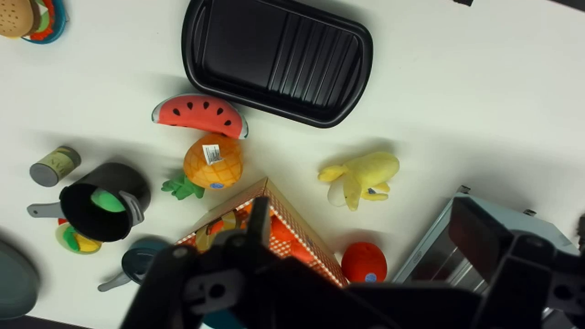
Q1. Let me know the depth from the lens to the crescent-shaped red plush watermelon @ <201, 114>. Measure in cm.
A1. 48 cm

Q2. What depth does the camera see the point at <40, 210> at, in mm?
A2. 548 mm

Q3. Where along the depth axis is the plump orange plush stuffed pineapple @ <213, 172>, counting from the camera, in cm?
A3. 47 cm

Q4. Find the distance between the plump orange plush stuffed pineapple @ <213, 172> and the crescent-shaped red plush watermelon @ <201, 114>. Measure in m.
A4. 0.09 m

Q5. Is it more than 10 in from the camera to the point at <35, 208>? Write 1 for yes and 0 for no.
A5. 1

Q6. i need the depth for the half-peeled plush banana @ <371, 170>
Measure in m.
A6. 0.51 m

